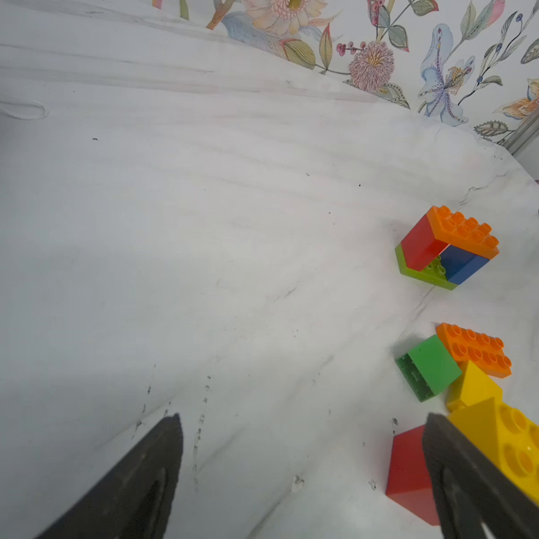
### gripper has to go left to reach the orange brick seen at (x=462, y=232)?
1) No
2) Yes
1) No

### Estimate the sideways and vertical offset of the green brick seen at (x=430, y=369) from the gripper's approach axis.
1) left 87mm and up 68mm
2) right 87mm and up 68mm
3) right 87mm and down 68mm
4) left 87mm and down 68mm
3) right 87mm and down 68mm

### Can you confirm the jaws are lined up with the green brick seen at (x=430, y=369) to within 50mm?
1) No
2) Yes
1) No

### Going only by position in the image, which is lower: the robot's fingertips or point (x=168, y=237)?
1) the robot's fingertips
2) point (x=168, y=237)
1) the robot's fingertips

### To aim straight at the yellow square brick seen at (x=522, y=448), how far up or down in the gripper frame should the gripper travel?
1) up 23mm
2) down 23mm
2) down 23mm

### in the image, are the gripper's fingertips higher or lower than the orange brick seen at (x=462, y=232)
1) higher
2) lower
2) lower

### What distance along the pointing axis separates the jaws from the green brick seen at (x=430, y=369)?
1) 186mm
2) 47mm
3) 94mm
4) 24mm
3) 94mm

